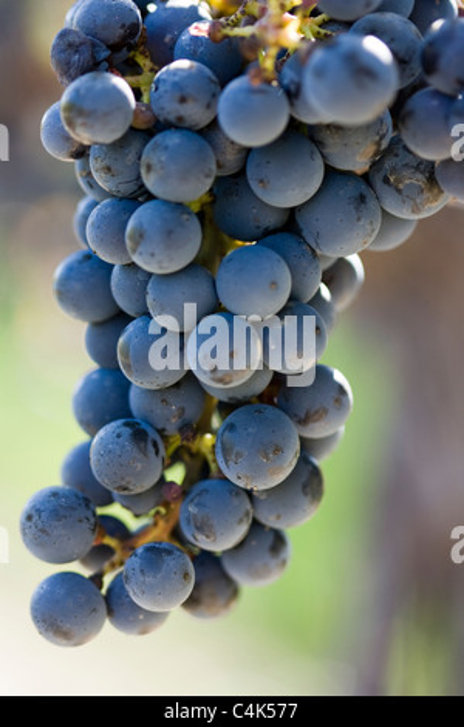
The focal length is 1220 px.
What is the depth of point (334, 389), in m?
0.216
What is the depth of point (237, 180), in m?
0.201
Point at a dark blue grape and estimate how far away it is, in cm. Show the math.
Position in the image: (351, 79)
Edges: (303, 88), (396, 68)
Apparent size = √((396 - 303)² + (88 - 68)²) = 95 px
Real size ≈ 1.3 cm
Distance from the camera = focal length · real size / apparent size = 1220 · 1.3 / 95 = 16.7 cm
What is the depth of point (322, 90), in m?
0.167
